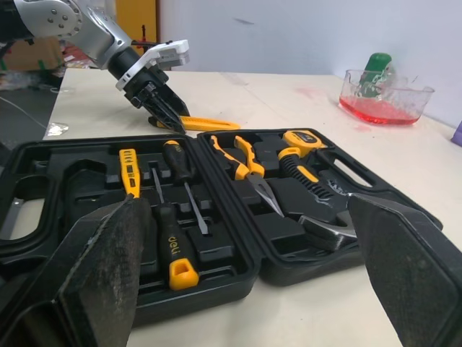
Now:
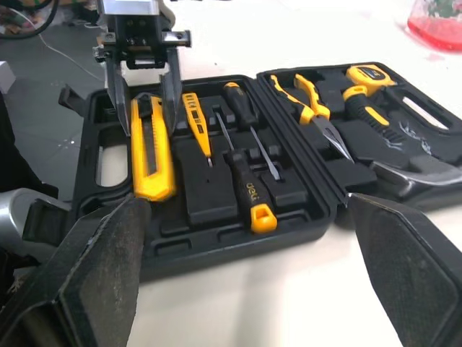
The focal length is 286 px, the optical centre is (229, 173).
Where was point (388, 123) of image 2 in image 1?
[317, 181]
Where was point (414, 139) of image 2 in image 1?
[341, 195]
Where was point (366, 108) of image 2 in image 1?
[298, 166]
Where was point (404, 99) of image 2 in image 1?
[335, 161]
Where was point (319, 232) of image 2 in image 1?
[245, 288]
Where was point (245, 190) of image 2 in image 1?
[167, 244]
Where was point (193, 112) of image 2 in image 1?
[128, 166]
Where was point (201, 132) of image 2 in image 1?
[133, 186]
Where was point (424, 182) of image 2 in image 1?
[350, 235]
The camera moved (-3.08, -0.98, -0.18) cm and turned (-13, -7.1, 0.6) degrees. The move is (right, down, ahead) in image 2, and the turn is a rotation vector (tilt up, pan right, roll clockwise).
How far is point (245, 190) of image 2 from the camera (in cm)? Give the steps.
Same point in image 1: (167, 244)
Lens distortion: small
With the camera's turn undone = (167, 244) rotated by (13, 7.1, -0.6) degrees = (205, 177)
Disparity in x = 205 - 245 = -40 px
Pixels from centre = 205 - 229 = -24 px
Depth = (focal length * move right - pixels from centre * move ahead) / disparity = (286 * (-3.08) - (-24) * (-0.18)) / (-40) = (-880.88 - 4.32) / (-40) = -885.2 / (-40) = 22.1 cm
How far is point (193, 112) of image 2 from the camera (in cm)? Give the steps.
Same point in image 1: (128, 166)
Lens distortion: small
With the camera's turn undone = (128, 166) rotated by (13, 7.1, -0.6) degrees = (164, 102)
Disparity in x = 164 - 193 = -29 px
Pixels from centre = 164 - 229 = -65 px
Depth = (focal length * move right - pixels from centre * move ahead) / disparity = (286 * (-3.08) - (-65) * (-0.18)) / (-29) = (-880.88 - 11.7) / (-29) = -892.58 / (-29) = 30.8 cm
